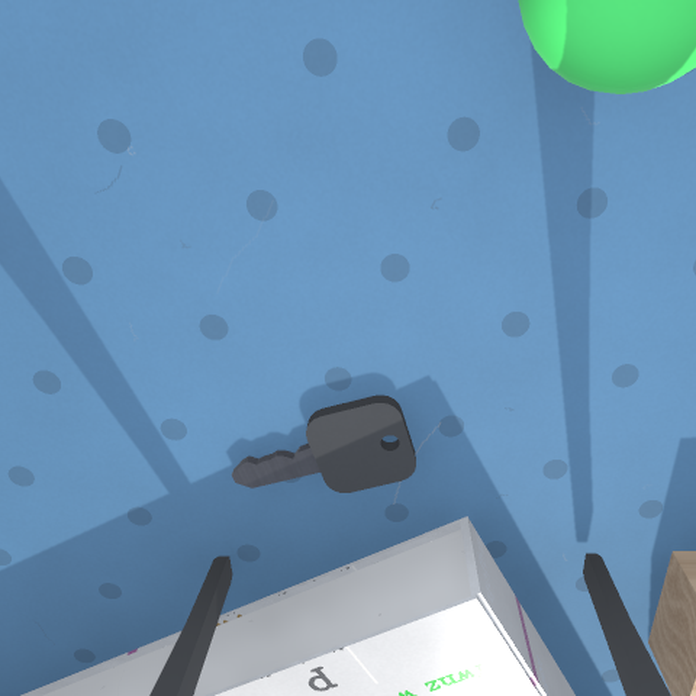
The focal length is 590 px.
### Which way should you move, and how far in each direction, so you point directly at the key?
1.4 centimetres to the left, 3.3 centimetres up.

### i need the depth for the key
12.6 centimetres.

